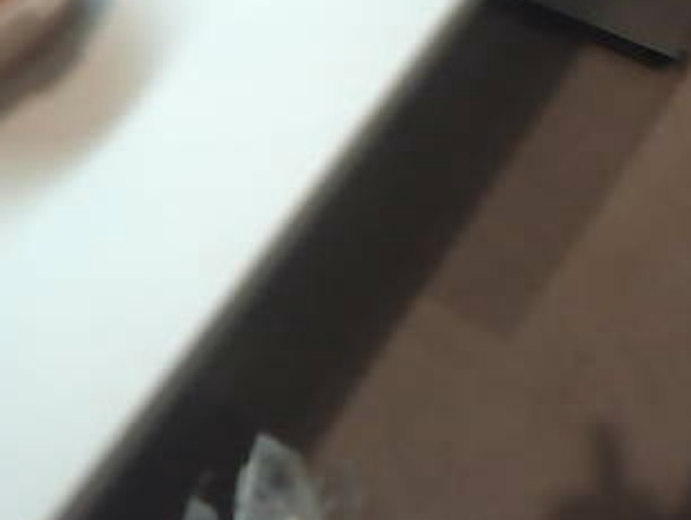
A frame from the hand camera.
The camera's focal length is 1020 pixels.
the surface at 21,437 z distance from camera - 12.2 inches
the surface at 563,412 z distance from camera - 39.5 inches
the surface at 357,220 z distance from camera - 42.4 inches
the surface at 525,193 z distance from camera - 43.1 inches
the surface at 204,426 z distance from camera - 39.4 inches
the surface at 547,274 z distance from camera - 41.7 inches
